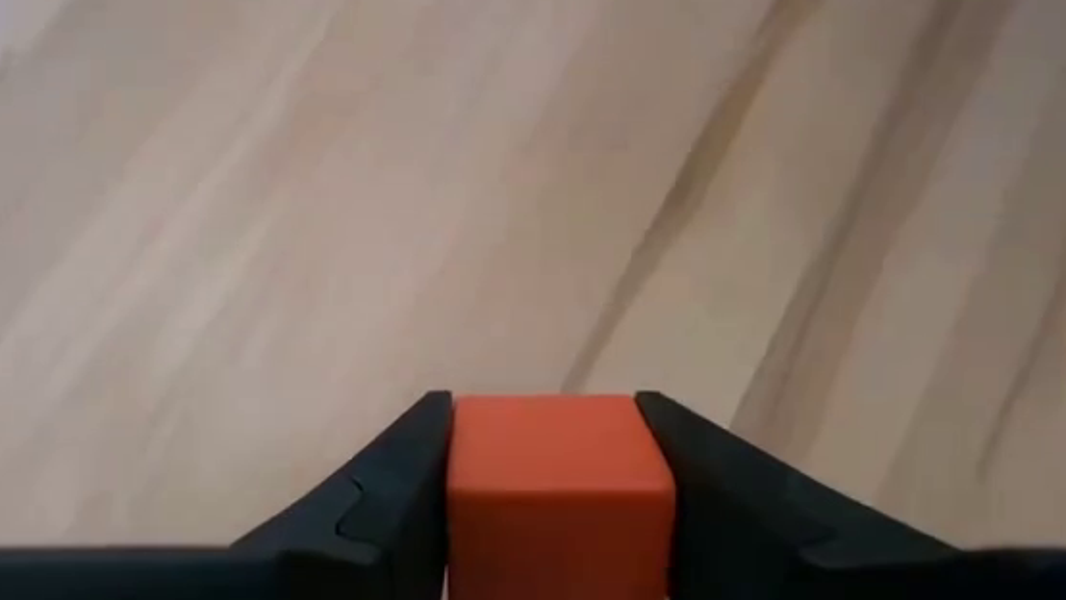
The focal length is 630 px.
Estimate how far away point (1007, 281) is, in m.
0.188
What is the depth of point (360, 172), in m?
0.180
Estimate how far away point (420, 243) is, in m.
0.178
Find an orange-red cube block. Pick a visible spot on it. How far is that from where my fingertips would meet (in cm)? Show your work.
Where the fingertips would meet: pixel (538, 428), depth ~ 11.0 cm
Orange-red cube block: pixel (562, 489), depth ~ 7.9 cm
Forward = object depth - fingertip depth = 7.9 - 11.0 = -3.1 cm
Right of the fingertips ~ 0.0 cm
Down from the fingertips ~ 0.2 cm
Distance = sqrt(forward**2 + right**2 + down**2) = sqrt((-3.1)**2 + 0.0**2 + 0.2**2) = 3.1 cm
